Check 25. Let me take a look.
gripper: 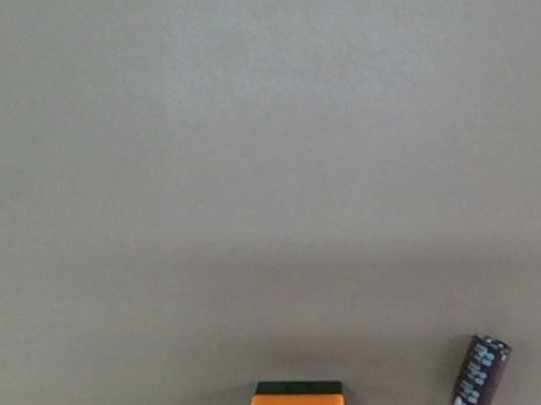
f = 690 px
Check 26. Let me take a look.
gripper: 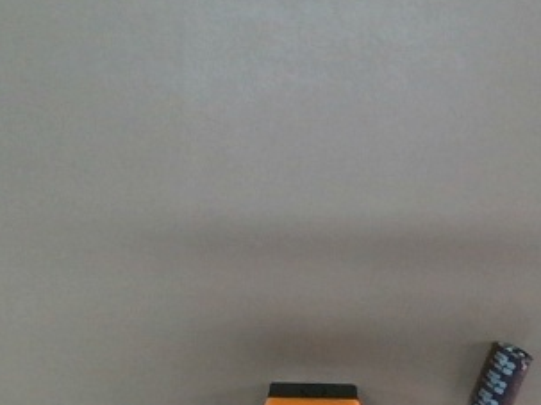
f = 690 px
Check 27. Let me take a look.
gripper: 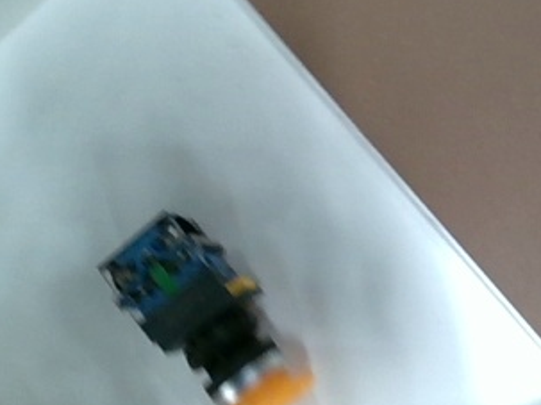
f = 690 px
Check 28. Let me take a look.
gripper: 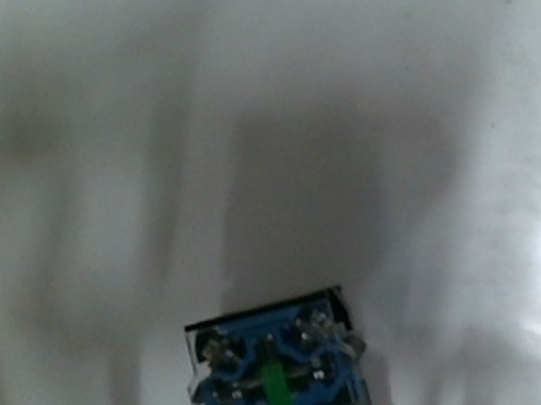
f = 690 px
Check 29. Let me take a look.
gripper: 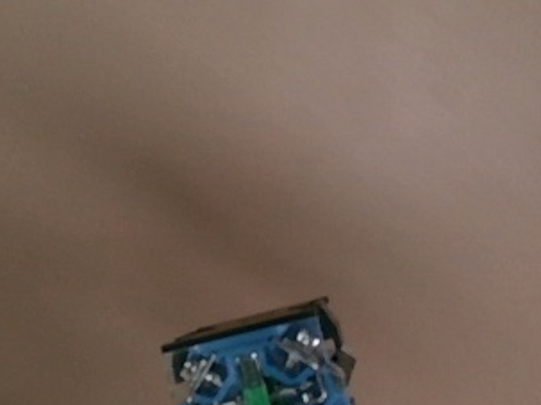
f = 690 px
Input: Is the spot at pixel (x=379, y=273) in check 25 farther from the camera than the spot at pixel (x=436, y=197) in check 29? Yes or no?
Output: Yes
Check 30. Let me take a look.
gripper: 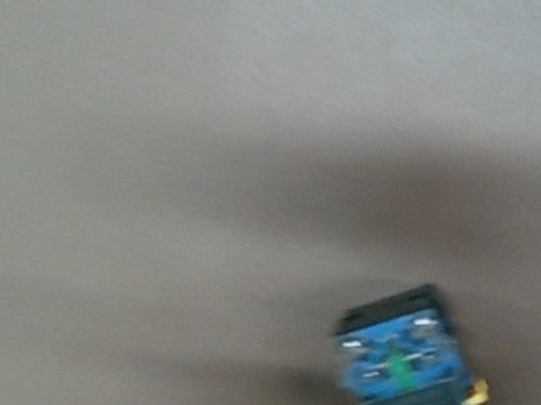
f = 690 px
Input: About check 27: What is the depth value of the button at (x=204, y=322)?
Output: 0.249 meters
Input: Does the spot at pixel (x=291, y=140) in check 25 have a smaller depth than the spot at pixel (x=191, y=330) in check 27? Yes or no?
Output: No
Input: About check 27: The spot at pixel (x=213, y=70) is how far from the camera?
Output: 0.287 meters
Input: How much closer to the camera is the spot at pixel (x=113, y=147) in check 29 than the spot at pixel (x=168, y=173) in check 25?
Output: 0.147 meters
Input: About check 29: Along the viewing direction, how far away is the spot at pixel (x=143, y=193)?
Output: 0.413 meters
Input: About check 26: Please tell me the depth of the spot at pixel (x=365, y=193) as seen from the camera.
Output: 0.527 meters
